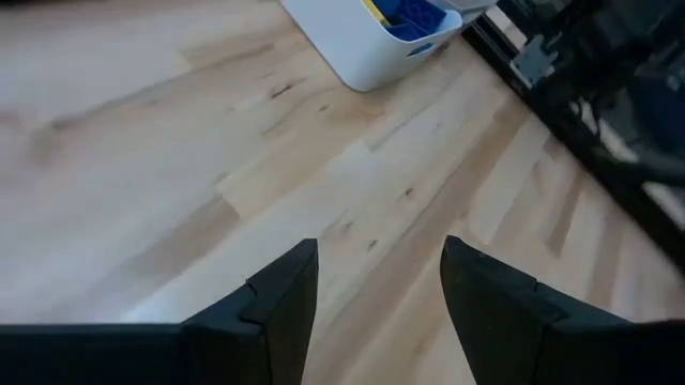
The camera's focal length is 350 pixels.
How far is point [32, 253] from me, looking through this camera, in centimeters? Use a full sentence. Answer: The z-distance from the camera to point [32, 253] is 19.3 centimeters.
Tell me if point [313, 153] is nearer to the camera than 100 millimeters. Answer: Nope
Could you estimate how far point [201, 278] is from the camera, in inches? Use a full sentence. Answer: Point [201, 278] appears at a camera distance of 9.0 inches.
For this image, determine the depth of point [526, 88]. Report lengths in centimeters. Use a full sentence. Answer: Relative to the camera, point [526, 88] sits at a depth of 53.3 centimeters.
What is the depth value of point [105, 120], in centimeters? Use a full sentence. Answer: The range from the camera to point [105, 120] is 24.2 centimeters.
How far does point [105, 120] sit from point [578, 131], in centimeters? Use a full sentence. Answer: Going straight from point [578, 131] to point [105, 120] covers 61.2 centimeters.
